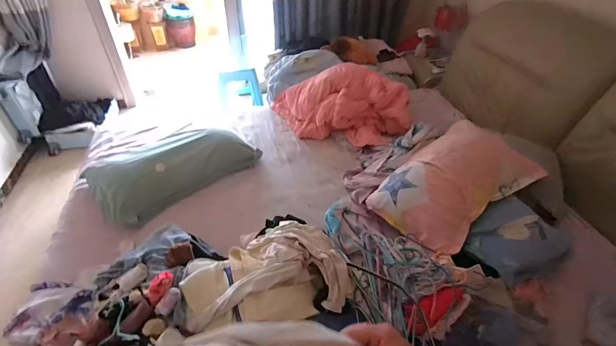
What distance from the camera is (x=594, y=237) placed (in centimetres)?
145.0

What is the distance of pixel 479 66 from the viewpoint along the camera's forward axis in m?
2.04

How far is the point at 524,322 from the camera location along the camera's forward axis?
1.07 metres

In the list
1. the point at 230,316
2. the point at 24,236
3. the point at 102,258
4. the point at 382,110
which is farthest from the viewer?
the point at 24,236

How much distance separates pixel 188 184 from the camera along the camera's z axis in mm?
1538

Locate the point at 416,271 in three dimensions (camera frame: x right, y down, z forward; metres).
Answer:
(0.355, 0.323, 1.109)

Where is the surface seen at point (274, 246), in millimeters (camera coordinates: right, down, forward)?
(-110, 241, 1104)

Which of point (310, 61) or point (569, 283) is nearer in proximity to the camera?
point (569, 283)

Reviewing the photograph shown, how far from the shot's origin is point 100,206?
1.40m

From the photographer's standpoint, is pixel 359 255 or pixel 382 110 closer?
pixel 359 255

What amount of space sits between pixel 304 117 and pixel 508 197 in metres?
1.06

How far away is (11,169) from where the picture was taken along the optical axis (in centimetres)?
222.9

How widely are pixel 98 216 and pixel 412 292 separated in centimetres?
125.8

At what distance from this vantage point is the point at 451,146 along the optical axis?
57.66 inches

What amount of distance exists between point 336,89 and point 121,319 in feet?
4.50

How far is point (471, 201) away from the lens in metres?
1.25

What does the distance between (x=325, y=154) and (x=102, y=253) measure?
3.567 feet

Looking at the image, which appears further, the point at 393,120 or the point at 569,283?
the point at 393,120

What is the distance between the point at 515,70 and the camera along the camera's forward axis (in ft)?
5.94

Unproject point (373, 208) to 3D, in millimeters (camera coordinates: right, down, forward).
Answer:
(268, 144, 1379)

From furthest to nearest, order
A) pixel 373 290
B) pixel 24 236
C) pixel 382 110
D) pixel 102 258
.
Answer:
1. pixel 24 236
2. pixel 382 110
3. pixel 102 258
4. pixel 373 290

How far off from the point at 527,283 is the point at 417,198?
1.692ft

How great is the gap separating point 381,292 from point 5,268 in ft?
6.88
